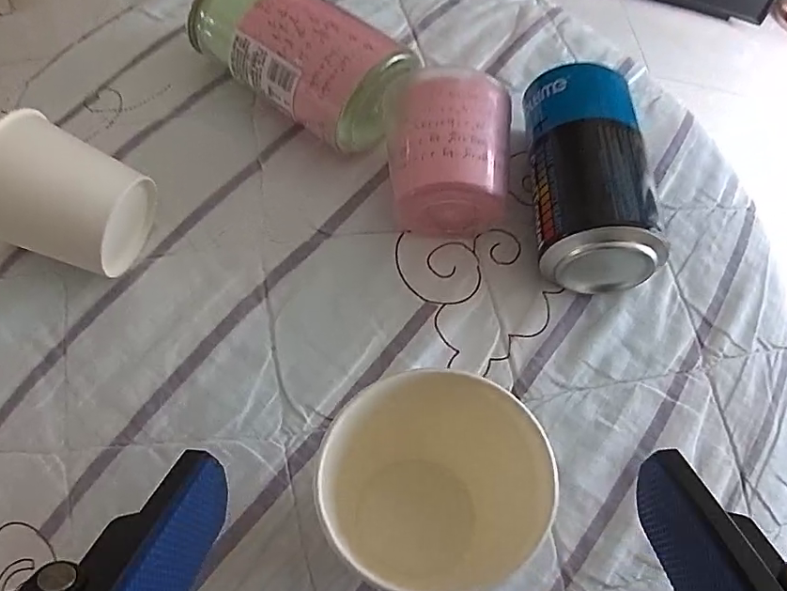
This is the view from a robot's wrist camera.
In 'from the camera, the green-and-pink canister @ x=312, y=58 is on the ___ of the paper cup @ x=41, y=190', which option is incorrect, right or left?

left

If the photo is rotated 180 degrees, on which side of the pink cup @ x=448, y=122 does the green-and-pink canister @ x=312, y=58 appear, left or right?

right

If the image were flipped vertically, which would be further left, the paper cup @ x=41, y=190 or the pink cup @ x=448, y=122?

the paper cup

